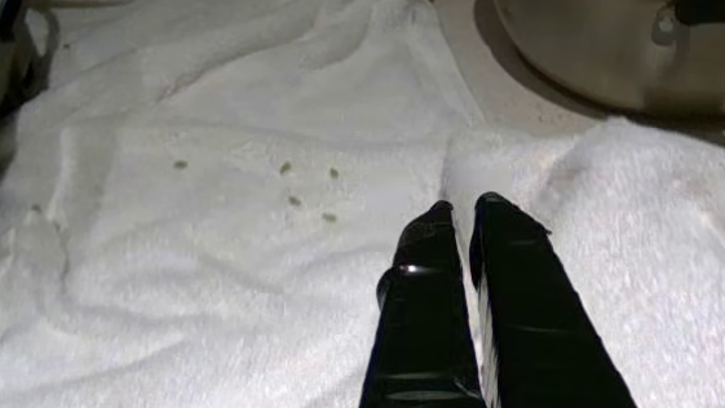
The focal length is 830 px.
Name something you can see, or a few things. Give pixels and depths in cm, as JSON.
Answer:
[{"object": "folded white towel", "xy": [667, 235], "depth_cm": 33.6}]

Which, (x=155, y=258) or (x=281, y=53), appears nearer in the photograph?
(x=155, y=258)

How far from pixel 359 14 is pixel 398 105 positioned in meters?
0.100

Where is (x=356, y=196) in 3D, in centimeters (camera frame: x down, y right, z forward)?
(-0.3, -0.3, 46.4)

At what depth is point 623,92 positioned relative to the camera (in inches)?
20.07

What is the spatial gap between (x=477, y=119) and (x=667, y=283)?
0.227 metres

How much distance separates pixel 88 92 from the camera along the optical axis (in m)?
0.535

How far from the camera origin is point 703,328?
1.028ft

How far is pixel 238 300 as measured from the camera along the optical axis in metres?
0.407

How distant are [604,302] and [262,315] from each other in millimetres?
163

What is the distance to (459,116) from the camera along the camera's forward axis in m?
0.526

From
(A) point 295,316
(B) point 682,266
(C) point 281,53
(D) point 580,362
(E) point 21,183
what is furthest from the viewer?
(C) point 281,53

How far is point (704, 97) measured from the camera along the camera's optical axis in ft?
1.613

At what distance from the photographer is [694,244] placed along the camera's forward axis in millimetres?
336

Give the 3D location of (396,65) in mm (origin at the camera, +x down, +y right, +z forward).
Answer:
(-92, 23, 570)

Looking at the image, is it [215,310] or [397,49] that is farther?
[397,49]

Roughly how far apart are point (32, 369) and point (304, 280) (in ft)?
0.427

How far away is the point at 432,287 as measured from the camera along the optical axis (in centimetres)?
10.9
